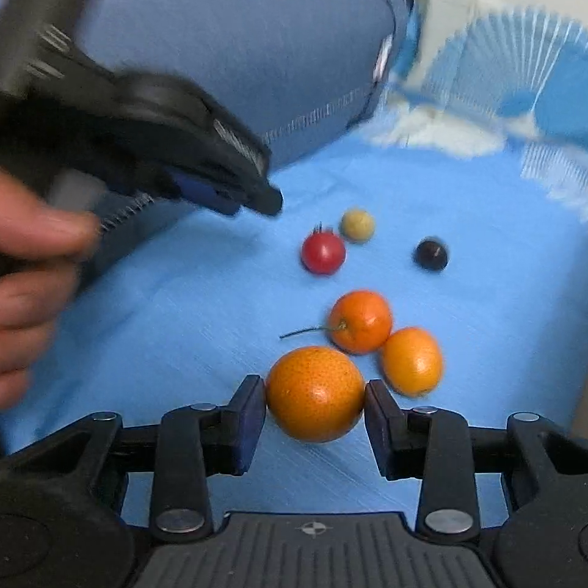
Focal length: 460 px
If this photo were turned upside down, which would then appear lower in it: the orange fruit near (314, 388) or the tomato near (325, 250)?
the tomato
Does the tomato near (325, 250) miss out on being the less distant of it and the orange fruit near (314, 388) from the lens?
yes
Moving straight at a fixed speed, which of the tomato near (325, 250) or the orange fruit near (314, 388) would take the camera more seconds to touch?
the tomato
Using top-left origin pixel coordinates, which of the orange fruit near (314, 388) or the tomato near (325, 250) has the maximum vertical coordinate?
the orange fruit
